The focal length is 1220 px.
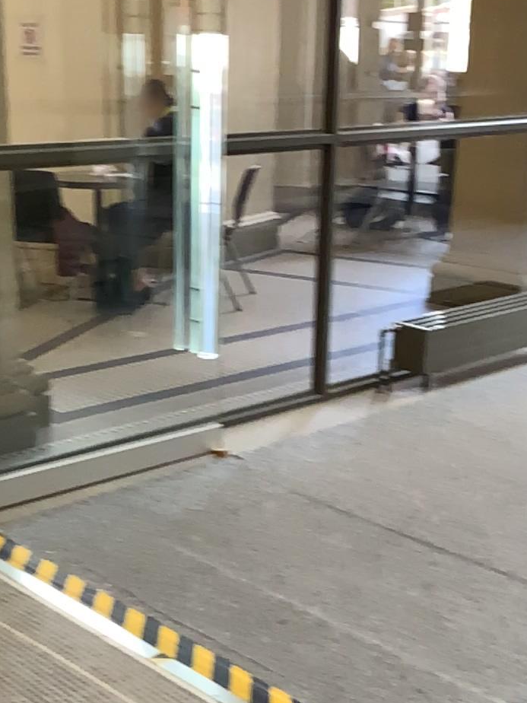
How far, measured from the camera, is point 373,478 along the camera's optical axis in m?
4.44

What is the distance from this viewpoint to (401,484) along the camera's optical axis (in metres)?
4.38

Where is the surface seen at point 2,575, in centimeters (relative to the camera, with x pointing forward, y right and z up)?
(354, -77, -66)

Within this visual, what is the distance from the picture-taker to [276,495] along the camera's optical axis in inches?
168

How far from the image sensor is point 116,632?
10.5 ft

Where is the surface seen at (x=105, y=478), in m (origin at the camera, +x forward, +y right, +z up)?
(4.44, -0.58, -0.47)

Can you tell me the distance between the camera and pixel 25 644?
3.15m

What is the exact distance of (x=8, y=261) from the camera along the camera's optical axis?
4860mm

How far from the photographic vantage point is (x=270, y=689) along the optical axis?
116 inches

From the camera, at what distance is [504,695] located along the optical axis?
117 inches

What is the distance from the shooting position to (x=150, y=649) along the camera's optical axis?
3.13 metres
